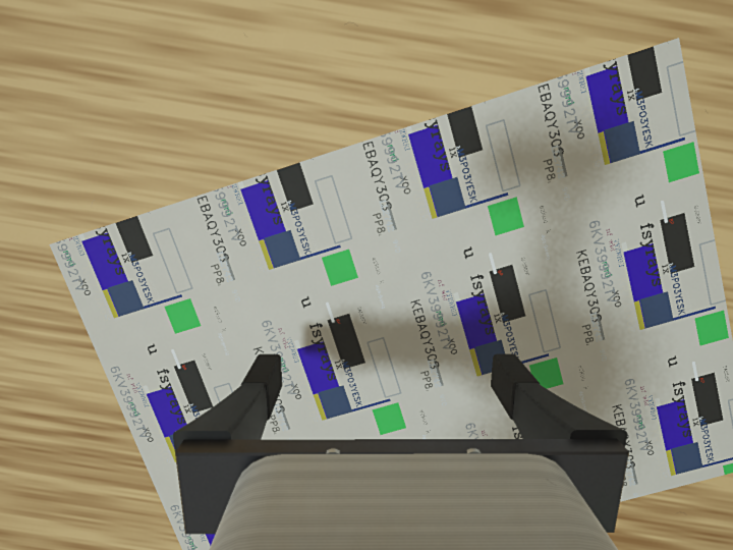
Operator: I need the approach-axis distance from the fingertips to the sheet of paper at (x=439, y=282).
A: 1.4 in B: 0.7 in C: 2.9 in D: 0.3 in
Robot: A
Operator: What forward advance puts the fingertips level with the spot at (x=221, y=312)?
A: 0.9 in B: 1.5 in
Robot: B
Operator: How far must the fingertips go to be at the spot at (x=600, y=364)?
A: 8.4 in B: 4.4 in
Robot: B
